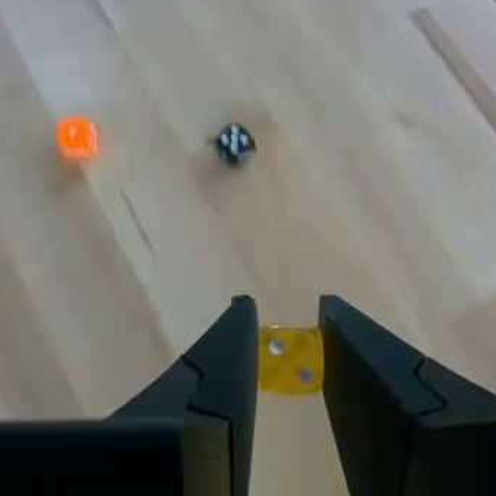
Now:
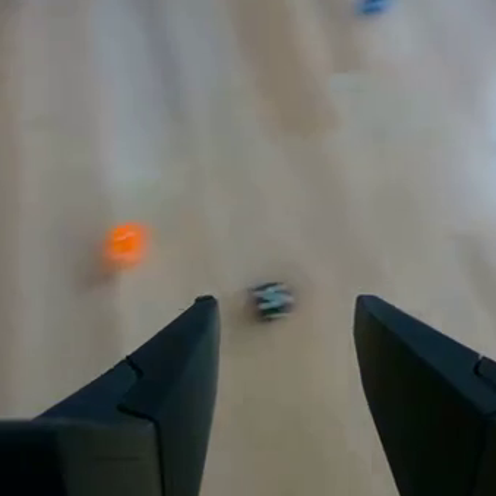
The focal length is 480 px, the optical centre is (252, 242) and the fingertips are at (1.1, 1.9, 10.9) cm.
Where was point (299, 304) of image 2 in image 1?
[262, 141]
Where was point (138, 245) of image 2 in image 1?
[92, 136]
